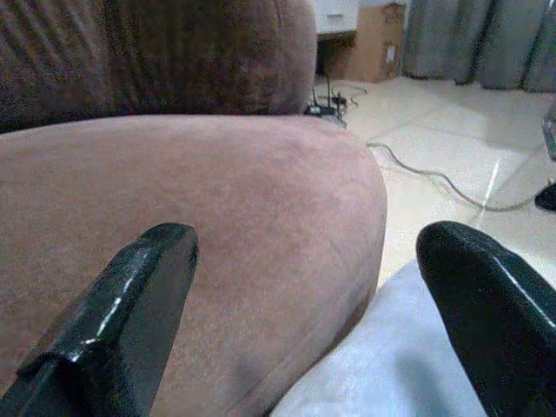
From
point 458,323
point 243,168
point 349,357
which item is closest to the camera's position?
point 458,323

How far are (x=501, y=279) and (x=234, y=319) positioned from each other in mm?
163

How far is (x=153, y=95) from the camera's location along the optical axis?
58.6 centimetres

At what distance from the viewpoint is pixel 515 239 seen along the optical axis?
0.85 metres

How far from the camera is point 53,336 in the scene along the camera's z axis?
59mm

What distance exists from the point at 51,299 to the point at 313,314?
154 mm

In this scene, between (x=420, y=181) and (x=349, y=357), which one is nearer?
(x=349, y=357)

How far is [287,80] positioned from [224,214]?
35.3cm

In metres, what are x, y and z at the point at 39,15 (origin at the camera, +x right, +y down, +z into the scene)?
(-0.345, -0.279, 0.510)

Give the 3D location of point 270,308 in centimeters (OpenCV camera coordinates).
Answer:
(-0.5, 6.3, 22.2)

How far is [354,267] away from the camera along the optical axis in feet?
0.92

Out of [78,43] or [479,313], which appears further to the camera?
[78,43]

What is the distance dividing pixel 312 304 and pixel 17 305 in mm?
169

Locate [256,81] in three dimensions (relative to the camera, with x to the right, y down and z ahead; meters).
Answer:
(-0.034, -0.193, 0.538)

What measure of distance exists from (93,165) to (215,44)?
1.003 ft

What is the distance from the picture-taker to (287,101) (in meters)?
0.56

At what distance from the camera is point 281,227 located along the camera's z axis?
0.870ft

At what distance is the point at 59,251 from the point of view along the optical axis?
0.709 ft

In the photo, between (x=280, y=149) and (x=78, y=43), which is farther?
(x=78, y=43)

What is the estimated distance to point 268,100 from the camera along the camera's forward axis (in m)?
0.55

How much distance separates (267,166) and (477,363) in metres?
0.27

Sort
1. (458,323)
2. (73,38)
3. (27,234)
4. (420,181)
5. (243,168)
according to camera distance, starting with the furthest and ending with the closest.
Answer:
(420,181) → (73,38) → (243,168) → (27,234) → (458,323)

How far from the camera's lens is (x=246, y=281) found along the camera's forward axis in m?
0.23
